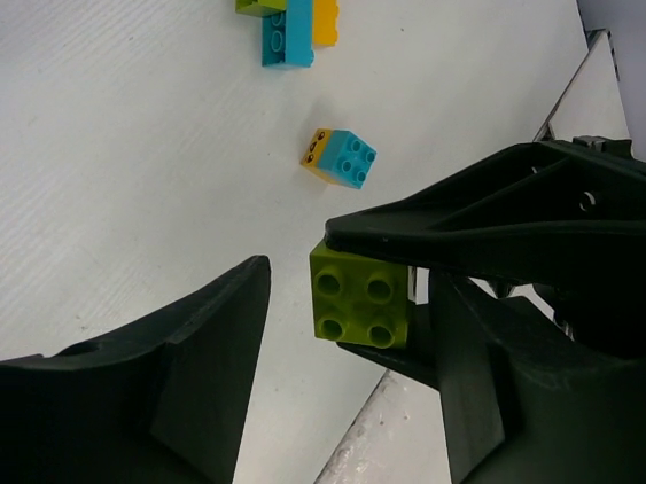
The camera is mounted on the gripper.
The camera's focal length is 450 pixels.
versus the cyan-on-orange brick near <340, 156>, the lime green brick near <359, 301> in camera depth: closer
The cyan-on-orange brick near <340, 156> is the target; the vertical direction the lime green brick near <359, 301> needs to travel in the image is up.
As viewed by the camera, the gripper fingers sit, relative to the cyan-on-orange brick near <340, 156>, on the right.
